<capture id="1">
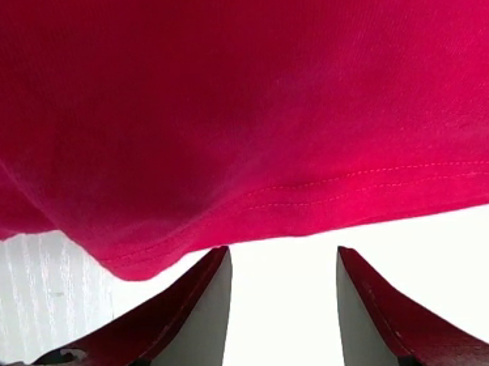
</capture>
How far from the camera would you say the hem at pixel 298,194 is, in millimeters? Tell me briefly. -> Roughly 157 mm from the viewpoint.
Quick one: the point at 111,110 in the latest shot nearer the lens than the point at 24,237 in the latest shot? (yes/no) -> Yes
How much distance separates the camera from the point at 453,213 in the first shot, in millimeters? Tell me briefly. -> 182 mm, roughly.
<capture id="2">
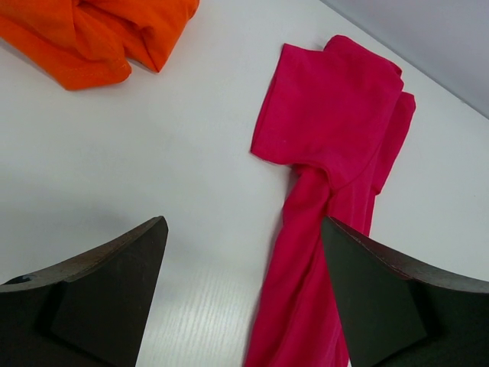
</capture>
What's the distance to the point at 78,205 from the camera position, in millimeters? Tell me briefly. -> Somewhere near 247 mm.
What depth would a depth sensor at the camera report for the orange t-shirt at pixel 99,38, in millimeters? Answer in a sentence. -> I'd say 246 mm.
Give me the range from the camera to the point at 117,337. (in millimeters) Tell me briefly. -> Somewhere near 94 mm.
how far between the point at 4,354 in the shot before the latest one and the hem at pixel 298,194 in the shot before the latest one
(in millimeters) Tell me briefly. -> Just about 128 mm.
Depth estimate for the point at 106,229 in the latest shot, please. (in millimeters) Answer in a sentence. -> I'd say 251 mm.
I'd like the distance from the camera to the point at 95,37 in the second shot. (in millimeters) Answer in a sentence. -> That's 244 mm.
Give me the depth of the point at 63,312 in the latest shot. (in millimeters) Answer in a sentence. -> The camera is 67 mm from the point at 63,312 in the latest shot.
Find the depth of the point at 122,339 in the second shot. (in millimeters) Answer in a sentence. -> The depth is 98 mm.
